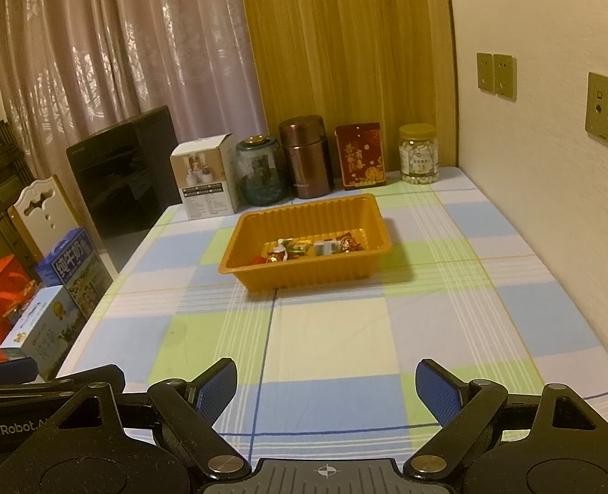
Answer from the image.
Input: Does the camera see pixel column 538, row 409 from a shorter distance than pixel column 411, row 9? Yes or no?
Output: yes
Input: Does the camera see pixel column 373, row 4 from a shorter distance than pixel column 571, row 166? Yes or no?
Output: no
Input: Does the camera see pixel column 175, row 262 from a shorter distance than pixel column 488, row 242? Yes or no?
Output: no
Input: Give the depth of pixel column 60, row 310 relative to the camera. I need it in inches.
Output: 33.3 inches
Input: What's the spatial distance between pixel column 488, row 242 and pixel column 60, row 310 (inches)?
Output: 44.3 inches
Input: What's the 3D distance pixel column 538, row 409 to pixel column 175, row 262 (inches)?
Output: 28.7 inches
